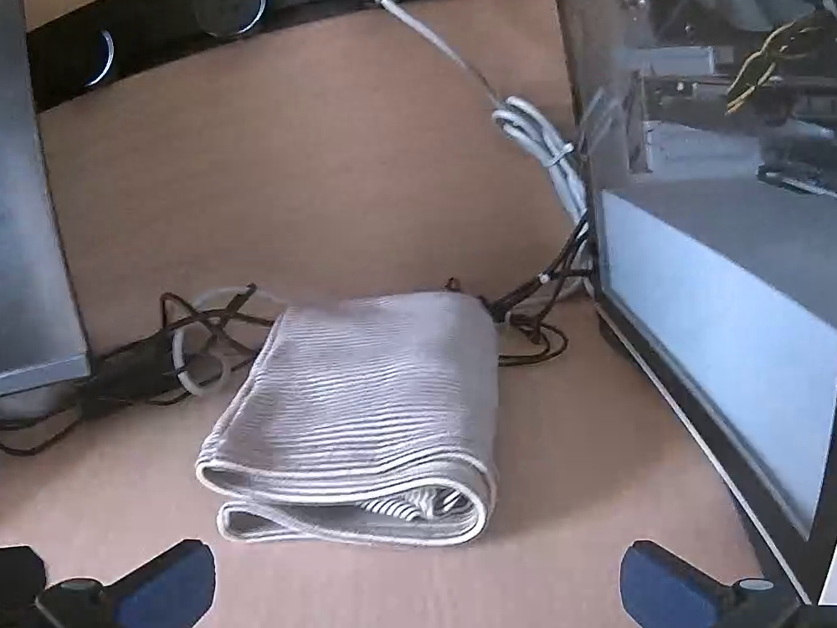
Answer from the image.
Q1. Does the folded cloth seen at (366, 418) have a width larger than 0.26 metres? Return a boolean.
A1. false

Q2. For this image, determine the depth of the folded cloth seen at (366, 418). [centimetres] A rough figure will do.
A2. It's about 33 centimetres away.

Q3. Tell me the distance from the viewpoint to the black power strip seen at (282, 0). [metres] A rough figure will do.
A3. Somewhere near 0.44 metres.

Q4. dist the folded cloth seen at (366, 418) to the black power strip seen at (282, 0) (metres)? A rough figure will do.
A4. It's about 0.38 metres.

